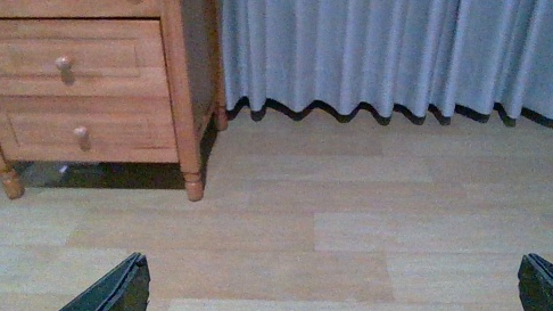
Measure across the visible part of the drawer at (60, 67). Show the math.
Real span: about 13.5 cm
Endpoints: (60, 94), (61, 19)
Span in the image = sqrt((61 - 60)^2 + (94 - 19)^2) = 75 px
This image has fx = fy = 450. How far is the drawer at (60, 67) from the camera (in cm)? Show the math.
Distance from the camera = focal length * real span / span in the image = 450 * 13.5 / 75 = 81.0 cm
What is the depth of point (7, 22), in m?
0.784
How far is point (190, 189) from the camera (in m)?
0.971
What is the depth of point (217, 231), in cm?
95.9
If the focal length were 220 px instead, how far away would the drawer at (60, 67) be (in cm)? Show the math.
Distance from the camera = focal length * real span / span in the image = 220 * 13.5 / 75 = 39.6 cm
